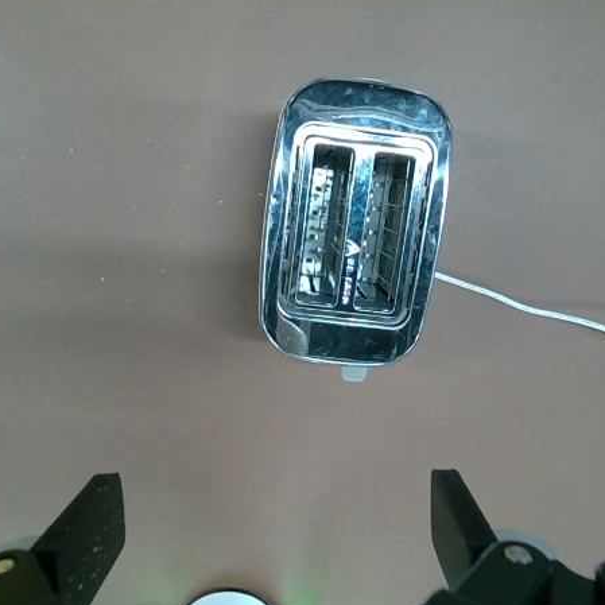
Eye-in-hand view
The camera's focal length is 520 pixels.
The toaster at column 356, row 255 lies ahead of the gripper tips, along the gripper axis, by 30.0 centimeters.
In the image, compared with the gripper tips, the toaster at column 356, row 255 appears higher.
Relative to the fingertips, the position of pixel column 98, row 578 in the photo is lower.
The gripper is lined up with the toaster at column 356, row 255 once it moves 5.2 centimeters to the right and 5.6 centimeters up.
